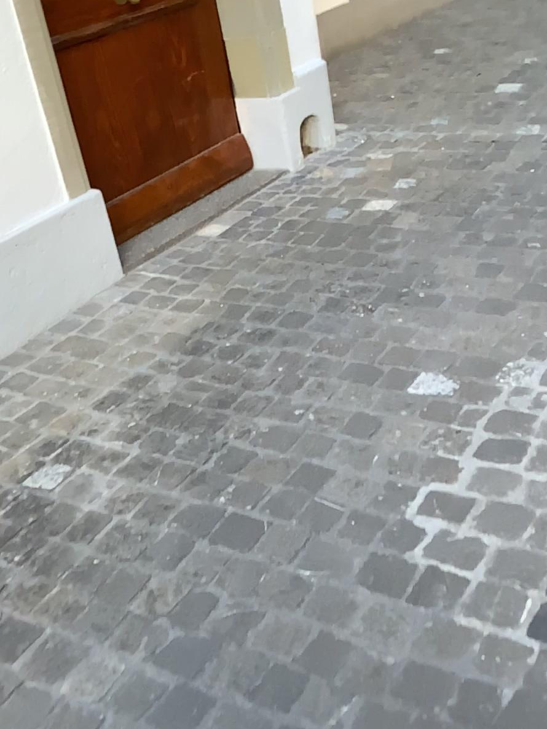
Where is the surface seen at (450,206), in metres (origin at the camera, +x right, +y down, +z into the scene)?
(0.61, -0.55, 3.37)

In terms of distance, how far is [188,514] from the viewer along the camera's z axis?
82.2 inches

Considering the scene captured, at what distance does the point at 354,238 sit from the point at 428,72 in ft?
6.90

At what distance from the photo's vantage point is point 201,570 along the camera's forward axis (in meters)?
1.92

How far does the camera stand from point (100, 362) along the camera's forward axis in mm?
2773

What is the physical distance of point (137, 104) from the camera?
3506mm

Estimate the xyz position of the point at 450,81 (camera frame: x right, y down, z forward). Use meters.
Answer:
(0.87, -1.38, 4.77)

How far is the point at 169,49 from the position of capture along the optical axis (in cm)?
363

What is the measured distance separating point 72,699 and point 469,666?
67 centimetres

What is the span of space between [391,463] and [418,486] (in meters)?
0.11

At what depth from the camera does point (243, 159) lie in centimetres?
404

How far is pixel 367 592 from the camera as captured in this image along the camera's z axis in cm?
178

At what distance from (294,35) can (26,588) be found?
2706 millimetres

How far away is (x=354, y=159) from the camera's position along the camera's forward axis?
3989 millimetres

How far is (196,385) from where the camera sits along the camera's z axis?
2564mm

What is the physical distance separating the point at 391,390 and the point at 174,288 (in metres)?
1.01

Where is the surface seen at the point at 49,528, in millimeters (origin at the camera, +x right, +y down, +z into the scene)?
(-487, 358, 2128)
